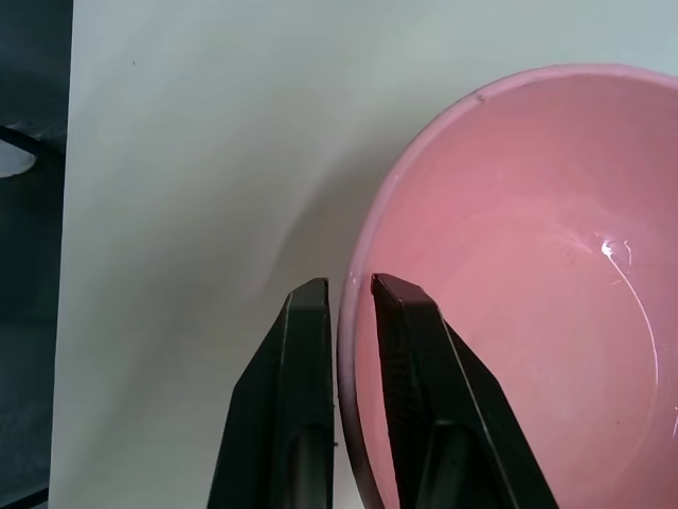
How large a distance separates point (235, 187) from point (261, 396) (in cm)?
10.4

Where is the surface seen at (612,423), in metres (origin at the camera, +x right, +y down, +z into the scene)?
(0.089, 0.054, 0.132)

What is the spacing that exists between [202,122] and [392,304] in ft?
0.38

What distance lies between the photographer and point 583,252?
0.14 metres

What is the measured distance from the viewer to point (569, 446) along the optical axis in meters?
0.13

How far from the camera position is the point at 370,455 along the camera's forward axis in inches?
3.32

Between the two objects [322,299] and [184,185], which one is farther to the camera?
[184,185]

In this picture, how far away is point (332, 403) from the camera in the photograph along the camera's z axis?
0.203ft

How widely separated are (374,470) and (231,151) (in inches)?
4.72

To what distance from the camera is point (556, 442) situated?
12.8cm

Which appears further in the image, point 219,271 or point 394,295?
point 219,271

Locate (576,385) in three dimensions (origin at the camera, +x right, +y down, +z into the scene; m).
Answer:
(0.078, 0.042, 0.132)

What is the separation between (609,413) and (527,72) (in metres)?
0.11

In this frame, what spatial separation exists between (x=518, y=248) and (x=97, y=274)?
0.14 m

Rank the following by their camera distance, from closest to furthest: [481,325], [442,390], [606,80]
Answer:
[442,390] → [606,80] → [481,325]

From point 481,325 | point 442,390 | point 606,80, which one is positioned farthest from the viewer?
point 481,325

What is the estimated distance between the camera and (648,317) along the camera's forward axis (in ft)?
0.45

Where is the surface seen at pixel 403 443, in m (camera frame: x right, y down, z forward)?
(0.011, 0.031, 0.069)

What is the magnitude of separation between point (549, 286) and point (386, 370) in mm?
84

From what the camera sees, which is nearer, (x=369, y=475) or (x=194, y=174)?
(x=369, y=475)

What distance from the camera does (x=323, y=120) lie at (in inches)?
6.39

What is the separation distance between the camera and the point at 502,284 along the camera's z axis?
0.433 feet

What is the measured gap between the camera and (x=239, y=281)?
147 millimetres
